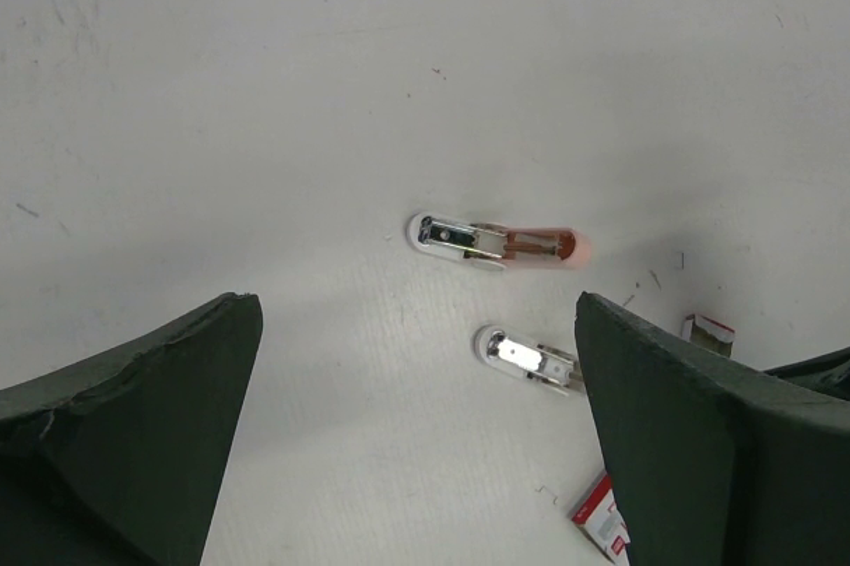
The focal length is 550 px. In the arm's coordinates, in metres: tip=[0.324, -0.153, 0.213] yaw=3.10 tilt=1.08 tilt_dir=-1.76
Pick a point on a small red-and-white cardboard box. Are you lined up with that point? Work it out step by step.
Small red-and-white cardboard box: at (597, 517)
Going straight down, the gripper lands at: (327, 321)
Offset right in the picture ≈ 0.172 m
Offset up in the picture ≈ -0.120 m
Picture right, in the arm's axes = (cos(yaw), sin(yaw)) = (cos(3.10), sin(3.10)) = (-0.999, 0.042)
Picture up, in the arm's axes = (-sin(yaw), cos(yaw)) = (-0.042, -0.999)
Move = offset right × picture right + offset up × picture up = 0.172 × (-0.999, 0.042) + (-0.120) × (-0.042, -0.999) = (-0.167, 0.127) m
New position = tip + move = (0.324, -0.153) + (-0.167, 0.127) = (0.157, -0.026) m
Distance to move = √((-0.167)² + 0.127²) = 0.210 m
Lined up (within 0.02 m)? 0.210 ≥ 0.02, so no
